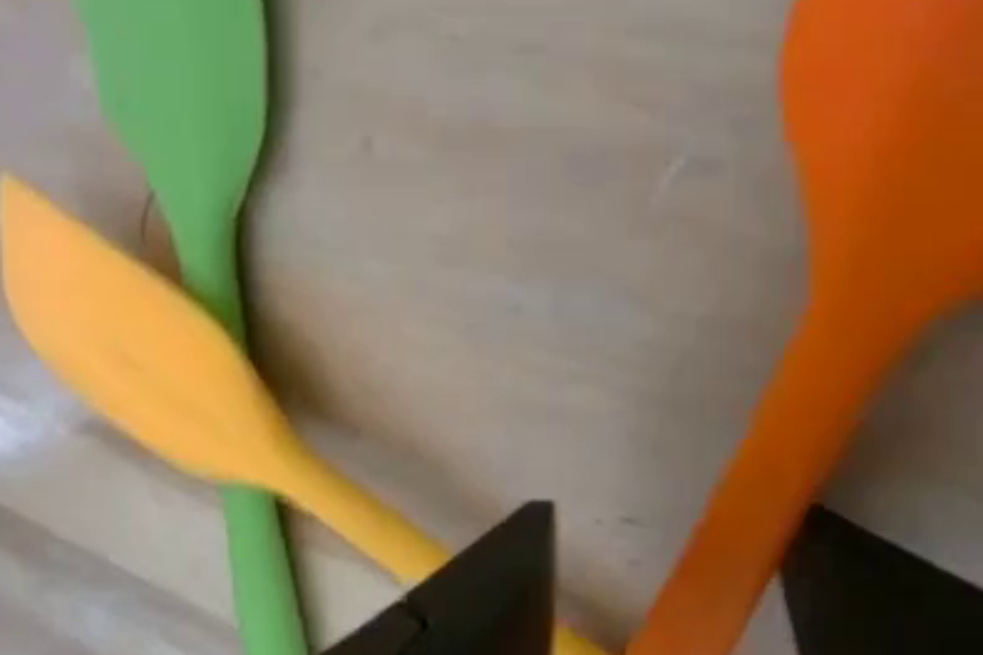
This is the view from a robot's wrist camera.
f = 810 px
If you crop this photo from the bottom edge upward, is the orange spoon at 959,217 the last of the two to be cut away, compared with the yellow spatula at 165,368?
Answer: yes
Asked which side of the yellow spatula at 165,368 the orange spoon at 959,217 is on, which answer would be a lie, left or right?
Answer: left
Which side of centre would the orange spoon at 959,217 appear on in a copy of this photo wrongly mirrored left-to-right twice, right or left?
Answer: right
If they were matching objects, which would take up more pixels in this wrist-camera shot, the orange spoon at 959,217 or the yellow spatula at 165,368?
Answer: the orange spoon
